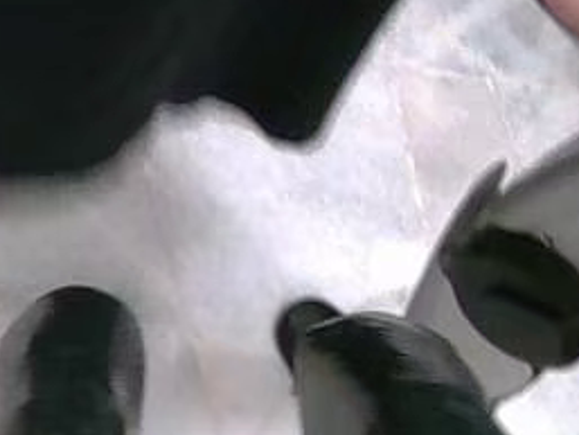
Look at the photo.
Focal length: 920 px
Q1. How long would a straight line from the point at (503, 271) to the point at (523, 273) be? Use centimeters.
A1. About 1.1 centimeters

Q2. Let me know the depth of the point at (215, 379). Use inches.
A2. About 30.4 inches

